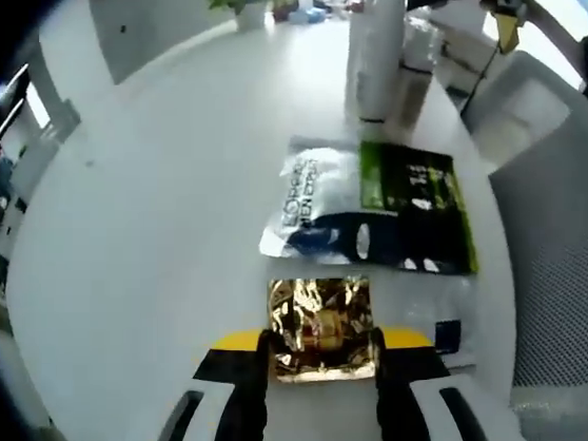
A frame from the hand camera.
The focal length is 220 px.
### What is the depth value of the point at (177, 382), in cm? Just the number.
10.5

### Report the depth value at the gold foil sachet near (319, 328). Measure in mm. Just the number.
116

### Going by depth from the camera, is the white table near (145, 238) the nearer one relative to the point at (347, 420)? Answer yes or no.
No.

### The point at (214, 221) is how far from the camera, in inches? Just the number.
6.5

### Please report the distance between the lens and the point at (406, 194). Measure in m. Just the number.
0.157

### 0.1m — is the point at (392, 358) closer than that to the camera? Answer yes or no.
Yes.

